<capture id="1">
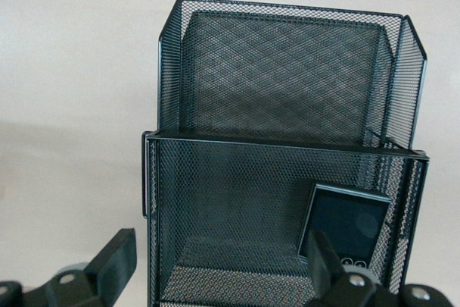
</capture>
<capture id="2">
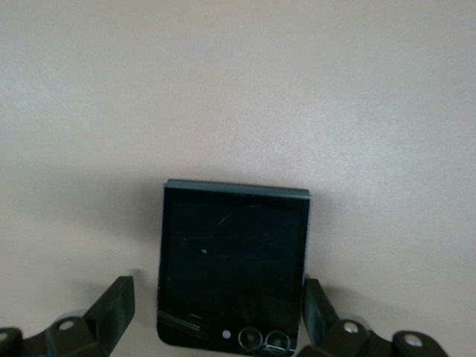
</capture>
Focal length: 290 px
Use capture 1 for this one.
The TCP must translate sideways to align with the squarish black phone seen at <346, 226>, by eleven centimetres to the right.
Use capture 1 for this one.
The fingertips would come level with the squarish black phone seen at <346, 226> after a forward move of eleven centimetres.
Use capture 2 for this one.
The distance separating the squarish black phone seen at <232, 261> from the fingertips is four centimetres.
